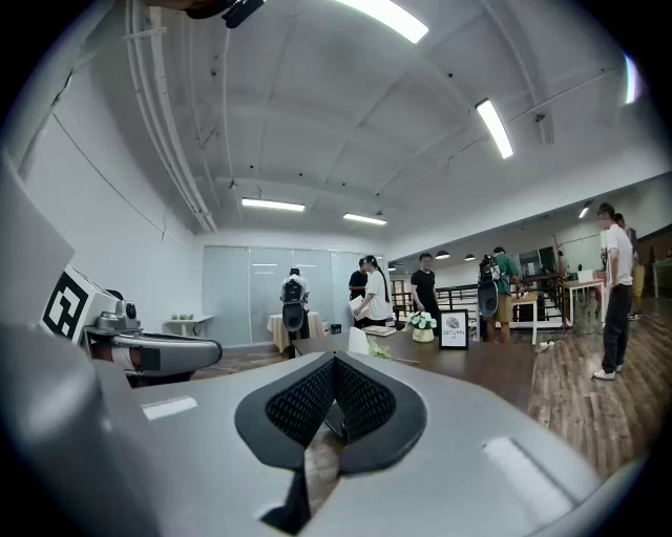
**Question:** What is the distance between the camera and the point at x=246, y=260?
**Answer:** About 3445 mm from the camera.

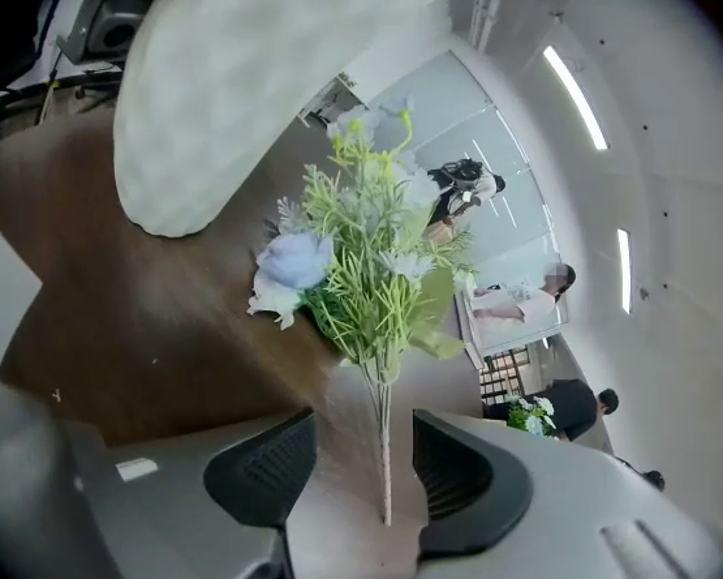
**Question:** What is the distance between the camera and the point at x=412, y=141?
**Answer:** About 2652 mm from the camera.

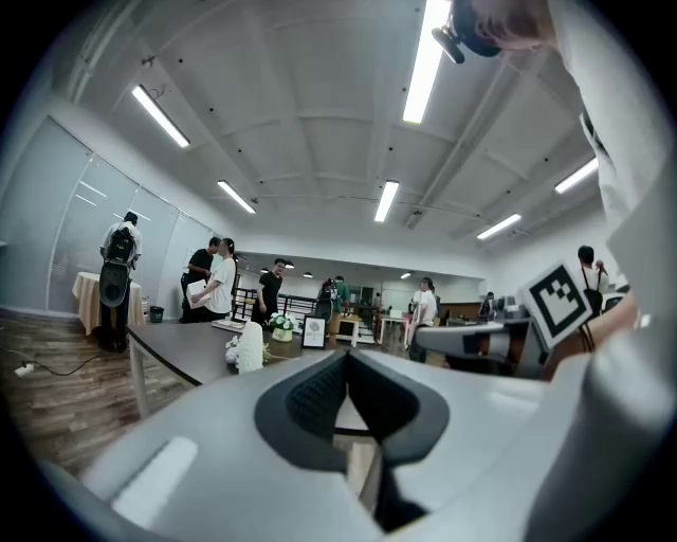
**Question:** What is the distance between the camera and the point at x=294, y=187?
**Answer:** About 3767 mm from the camera.

